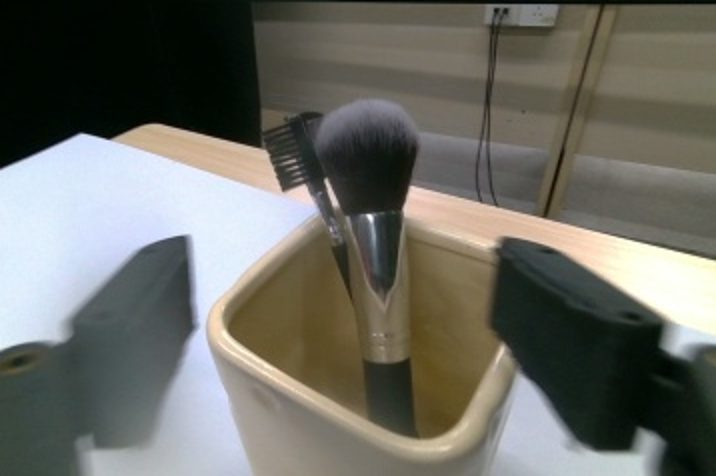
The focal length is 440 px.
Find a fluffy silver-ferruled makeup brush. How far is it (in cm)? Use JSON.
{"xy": [367, 139], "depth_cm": 13.8}
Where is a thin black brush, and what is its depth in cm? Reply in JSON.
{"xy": [287, 141], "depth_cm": 15.8}
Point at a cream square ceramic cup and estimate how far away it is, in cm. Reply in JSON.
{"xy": [281, 335], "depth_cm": 16.1}
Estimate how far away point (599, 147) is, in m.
1.211
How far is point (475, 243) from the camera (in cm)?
14.5
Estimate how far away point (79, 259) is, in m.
0.344
